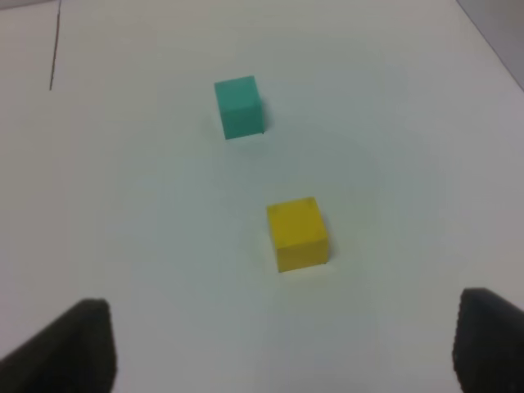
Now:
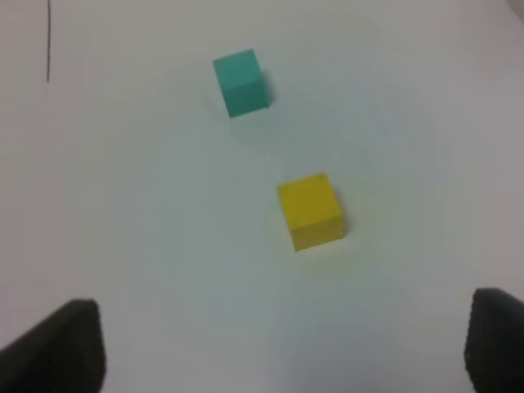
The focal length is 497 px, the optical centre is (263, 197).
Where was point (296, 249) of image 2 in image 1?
[280, 270]
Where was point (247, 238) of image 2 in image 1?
[233, 255]
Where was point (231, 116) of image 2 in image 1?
[227, 139]
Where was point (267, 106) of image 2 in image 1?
[262, 132]
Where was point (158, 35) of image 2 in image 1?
[163, 56]
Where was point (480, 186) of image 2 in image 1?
[460, 224]
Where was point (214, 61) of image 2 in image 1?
[215, 84]
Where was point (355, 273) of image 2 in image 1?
[336, 297]
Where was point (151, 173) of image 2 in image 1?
[143, 185]
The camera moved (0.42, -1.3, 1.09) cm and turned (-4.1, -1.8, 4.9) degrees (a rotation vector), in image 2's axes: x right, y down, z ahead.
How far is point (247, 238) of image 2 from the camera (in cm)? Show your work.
In image 1: (233, 255)
Lens distortion: small
Corrected for the turn = (233, 255) rotated by (4.1, 1.8, -4.9) degrees = (252, 221)
Parallax in y = 221 - 238 = -17 px
Pixels from centre = 221 - 197 = 24 px
Depth = (focal length * move down - pixels from centre * move ahead) / parallax = (497 * (-1.3) - 24 * 1.09) / (-17) = (-646.1 - 26.16) / (-17) = -672.26 / (-17) = 39.5 cm
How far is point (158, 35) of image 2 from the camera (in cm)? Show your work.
In image 1: (163, 56)
Lens distortion: small
Corrected for the turn = (163, 56) rotated by (4.1, 1.8, -4.9) degrees = (164, 26)
Parallax in y = 26 - 35 = -9 px, too small to triangulate
Depth by eye ~ 55.9 cm
